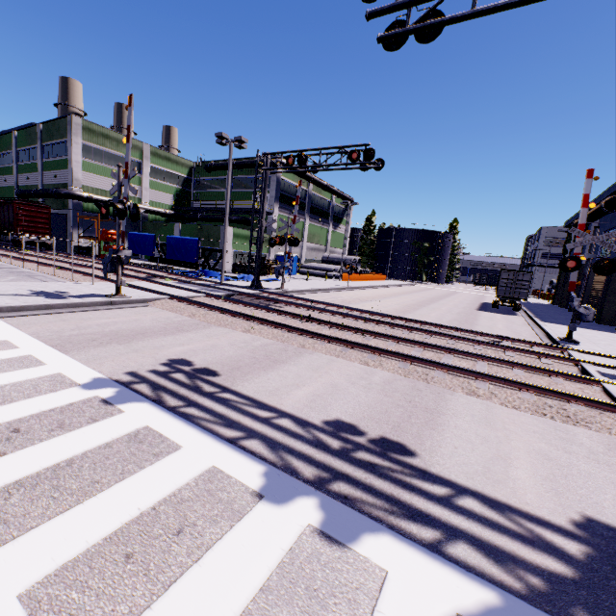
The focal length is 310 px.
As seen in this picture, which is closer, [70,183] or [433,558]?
[433,558]

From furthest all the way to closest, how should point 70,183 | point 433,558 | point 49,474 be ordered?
point 70,183
point 49,474
point 433,558

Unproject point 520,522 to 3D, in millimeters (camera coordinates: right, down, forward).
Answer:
(2418, 2440, 3510)

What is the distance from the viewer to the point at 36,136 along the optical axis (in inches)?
1517

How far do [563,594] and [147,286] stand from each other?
59.2 ft

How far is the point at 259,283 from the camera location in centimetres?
2139

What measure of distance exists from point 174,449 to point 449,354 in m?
8.52

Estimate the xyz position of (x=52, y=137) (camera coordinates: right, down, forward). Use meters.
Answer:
(-30.18, -20.18, 36.38)

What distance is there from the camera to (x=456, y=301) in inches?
1249

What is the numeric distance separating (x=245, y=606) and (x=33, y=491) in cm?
255

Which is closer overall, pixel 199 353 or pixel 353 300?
pixel 199 353

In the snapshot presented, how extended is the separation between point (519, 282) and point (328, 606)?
28.9 meters

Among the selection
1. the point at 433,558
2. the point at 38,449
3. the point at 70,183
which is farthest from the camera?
the point at 70,183

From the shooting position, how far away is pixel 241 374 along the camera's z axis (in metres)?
6.80

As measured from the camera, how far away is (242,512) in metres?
3.22

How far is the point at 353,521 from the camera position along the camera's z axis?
10.7 ft

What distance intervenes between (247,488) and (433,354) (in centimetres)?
792

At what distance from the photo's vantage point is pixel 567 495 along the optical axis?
13.3 ft

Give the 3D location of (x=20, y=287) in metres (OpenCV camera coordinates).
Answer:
(-11.64, -0.84, 12.48)

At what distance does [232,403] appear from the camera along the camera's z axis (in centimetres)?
548

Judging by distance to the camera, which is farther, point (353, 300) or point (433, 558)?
point (353, 300)

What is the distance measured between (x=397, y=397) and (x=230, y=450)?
3.78 m

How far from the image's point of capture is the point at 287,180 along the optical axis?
137 feet
